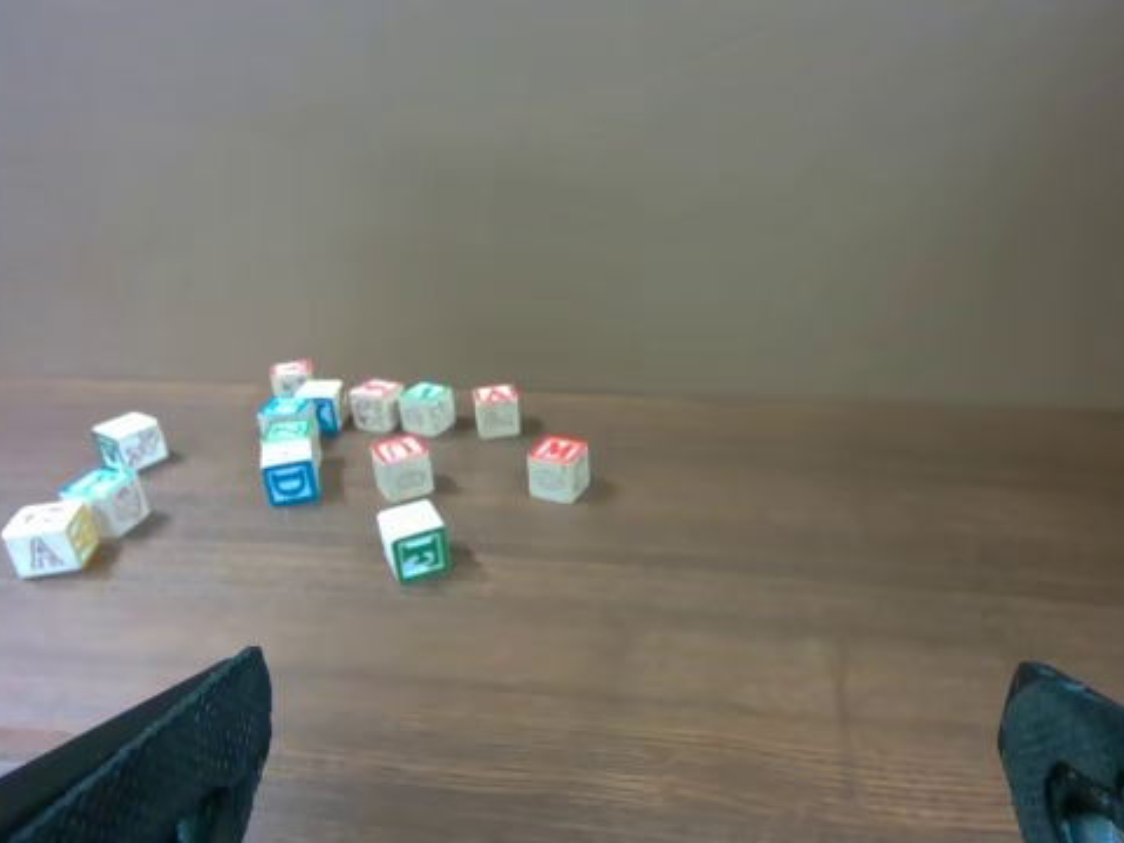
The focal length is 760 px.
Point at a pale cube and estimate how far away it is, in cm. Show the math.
Pixel: (132, 441)
Opposite edges: (121, 415), (139, 469)
Size in pixels = √((139 - 121)² + (469 - 415)²) = 57 px
Real size ≈ 3.9 cm
Distance from the camera = focal length · real size / size in pixels = 760 · 3.9 / 57 = 52.0 cm
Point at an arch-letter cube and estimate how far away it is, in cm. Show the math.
Pixel: (48, 535)
Opposite edges: (45, 503), (55, 573)
Size in pixels = √((55 - 45)² + (573 - 503)²) = 71 px
Real size ≈ 3.9 cm
Distance from the camera = focal length · real size / size in pixels = 760 · 3.9 / 71 = 41.7 cm
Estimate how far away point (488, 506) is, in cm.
48.2
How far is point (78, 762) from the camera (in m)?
0.07
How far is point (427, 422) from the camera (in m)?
0.57
